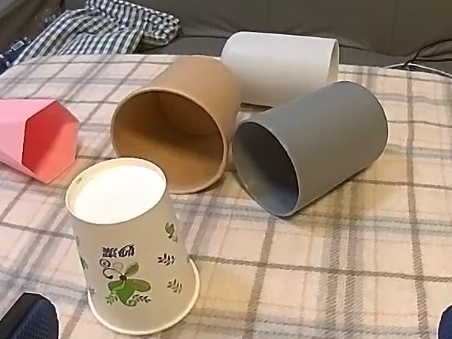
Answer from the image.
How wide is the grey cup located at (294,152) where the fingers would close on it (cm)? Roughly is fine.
Looks like 6 cm.

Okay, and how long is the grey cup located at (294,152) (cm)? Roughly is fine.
I'd say 12 cm.

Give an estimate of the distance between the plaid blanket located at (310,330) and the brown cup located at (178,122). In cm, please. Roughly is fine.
Roughly 22 cm.

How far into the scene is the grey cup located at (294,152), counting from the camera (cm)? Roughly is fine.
28 cm, roughly.

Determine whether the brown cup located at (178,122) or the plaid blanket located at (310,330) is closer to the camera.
It looks like the plaid blanket is nearer.

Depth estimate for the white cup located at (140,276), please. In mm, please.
Roughly 225 mm from the viewpoint.

